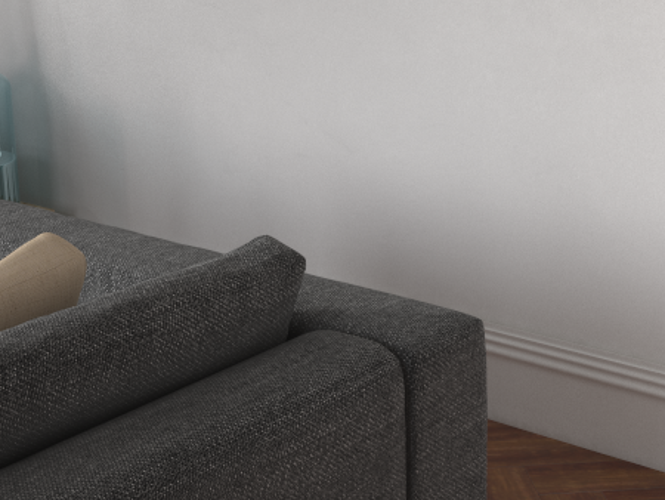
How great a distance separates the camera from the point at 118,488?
4.99ft

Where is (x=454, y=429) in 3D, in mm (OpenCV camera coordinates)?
(183, 270, 2013)

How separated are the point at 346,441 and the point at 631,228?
127 cm

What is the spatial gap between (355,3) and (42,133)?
137 cm

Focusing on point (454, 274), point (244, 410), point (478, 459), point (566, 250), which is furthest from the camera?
point (454, 274)

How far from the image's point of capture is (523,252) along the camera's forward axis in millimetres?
3068

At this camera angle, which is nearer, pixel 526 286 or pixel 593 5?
pixel 593 5

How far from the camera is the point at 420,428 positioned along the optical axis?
6.37 feet

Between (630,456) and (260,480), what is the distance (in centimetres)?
154

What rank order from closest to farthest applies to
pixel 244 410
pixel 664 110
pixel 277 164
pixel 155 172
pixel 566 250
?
pixel 244 410
pixel 664 110
pixel 566 250
pixel 277 164
pixel 155 172

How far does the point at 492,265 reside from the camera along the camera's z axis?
3.13 m

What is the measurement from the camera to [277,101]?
3444 mm

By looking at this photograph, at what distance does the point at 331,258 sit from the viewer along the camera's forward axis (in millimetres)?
3455

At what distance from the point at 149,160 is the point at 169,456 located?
232 cm

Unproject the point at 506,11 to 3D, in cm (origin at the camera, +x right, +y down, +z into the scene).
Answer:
(39, -54, 294)

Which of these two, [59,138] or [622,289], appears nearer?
[622,289]

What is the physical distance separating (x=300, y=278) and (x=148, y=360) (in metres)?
0.33

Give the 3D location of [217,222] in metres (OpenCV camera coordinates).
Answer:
(-0.32, -0.08, 3.70)

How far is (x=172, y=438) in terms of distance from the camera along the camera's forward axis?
1620 mm

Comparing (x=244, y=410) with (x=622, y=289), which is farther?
(x=622, y=289)

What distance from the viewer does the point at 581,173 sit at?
9.58ft

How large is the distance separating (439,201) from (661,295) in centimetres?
59

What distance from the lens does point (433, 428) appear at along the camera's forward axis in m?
1.97
